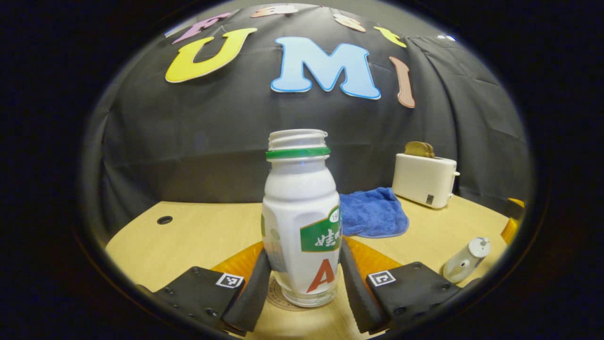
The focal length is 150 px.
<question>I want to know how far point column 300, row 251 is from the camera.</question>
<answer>82 mm.</answer>
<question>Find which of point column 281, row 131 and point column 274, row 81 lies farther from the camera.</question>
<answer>Point column 274, row 81.</answer>
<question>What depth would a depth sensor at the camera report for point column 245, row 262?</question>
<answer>88 mm.</answer>
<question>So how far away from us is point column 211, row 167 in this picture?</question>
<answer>386 mm.</answer>
